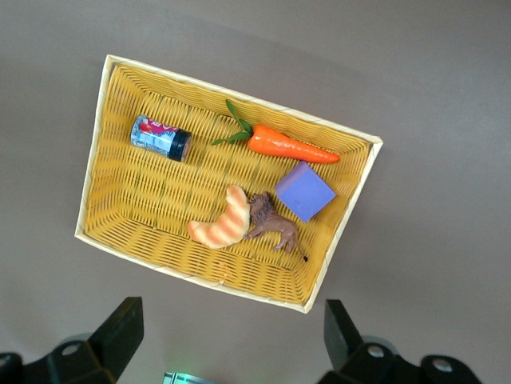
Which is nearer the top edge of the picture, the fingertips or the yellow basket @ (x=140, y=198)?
The yellow basket @ (x=140, y=198) is nearer the top of the picture than the fingertips.
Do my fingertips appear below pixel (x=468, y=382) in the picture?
No.
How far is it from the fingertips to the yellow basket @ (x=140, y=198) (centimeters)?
40.3 cm, roughly.
